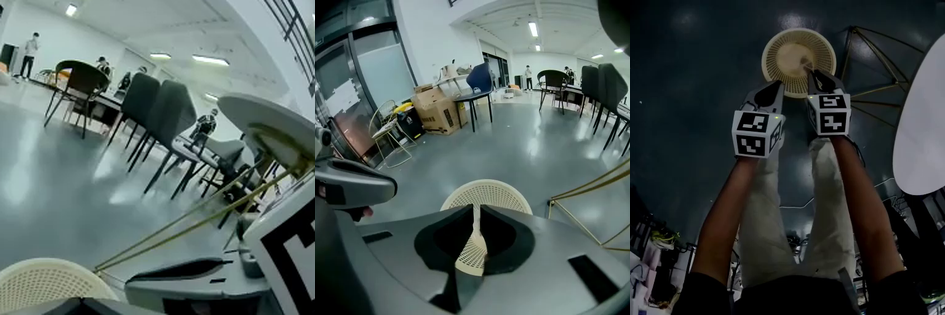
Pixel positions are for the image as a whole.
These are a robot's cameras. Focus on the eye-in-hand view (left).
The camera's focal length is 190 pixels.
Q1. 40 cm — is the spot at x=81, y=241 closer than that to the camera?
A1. no

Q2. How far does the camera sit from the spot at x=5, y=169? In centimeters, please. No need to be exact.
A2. Somewhere near 80 cm.

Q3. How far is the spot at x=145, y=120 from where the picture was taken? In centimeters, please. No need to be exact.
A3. Looks like 183 cm.

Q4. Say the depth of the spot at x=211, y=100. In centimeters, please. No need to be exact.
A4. Roughly 620 cm from the viewpoint.

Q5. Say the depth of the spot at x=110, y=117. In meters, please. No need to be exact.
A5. Depth: 2.71 m.

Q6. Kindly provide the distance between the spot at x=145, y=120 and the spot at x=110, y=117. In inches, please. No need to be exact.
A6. Just about 41 in.

